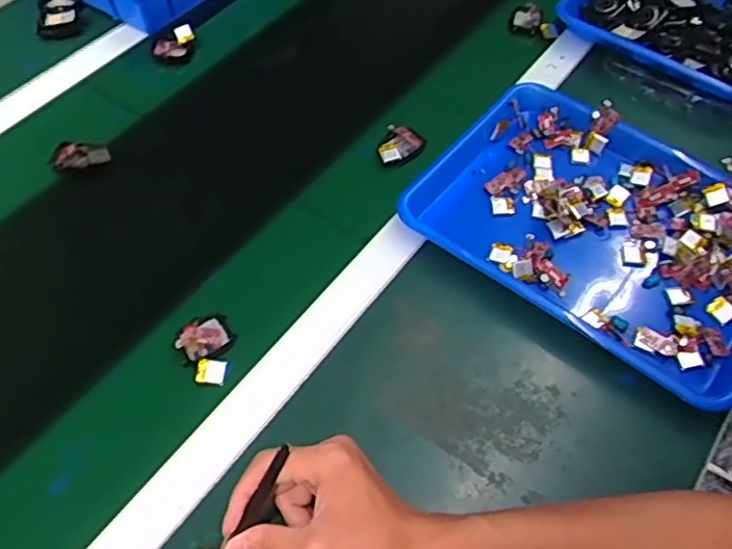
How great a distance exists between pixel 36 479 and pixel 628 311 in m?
0.497

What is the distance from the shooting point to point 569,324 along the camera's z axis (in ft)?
1.813

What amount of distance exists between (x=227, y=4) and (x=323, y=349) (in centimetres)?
52.5

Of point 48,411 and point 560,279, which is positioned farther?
point 48,411

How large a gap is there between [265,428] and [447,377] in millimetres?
153

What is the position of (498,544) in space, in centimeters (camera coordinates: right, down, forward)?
(8.4, 17.1, 42.0)

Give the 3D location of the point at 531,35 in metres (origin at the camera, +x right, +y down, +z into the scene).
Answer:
(0.203, -0.291, 0.807)

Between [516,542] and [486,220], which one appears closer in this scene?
[516,542]

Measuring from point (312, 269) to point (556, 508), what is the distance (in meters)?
0.364

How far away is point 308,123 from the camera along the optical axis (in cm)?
127.1

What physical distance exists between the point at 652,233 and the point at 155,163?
527 mm

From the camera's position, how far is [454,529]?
427 millimetres

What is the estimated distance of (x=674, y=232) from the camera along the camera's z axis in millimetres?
622

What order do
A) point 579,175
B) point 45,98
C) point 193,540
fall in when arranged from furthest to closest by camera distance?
point 45,98 > point 579,175 > point 193,540

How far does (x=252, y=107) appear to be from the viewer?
4.146 ft

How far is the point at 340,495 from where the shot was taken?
16.56 inches

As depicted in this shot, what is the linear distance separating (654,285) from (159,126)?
535mm

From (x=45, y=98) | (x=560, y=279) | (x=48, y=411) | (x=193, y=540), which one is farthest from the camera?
(x=48, y=411)

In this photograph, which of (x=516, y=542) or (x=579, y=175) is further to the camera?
(x=579, y=175)

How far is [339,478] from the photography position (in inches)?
16.63

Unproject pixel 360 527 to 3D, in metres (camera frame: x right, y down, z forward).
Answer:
(-0.003, 0.159, 0.419)

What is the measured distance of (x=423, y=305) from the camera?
0.587 m

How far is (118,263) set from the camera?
796 mm
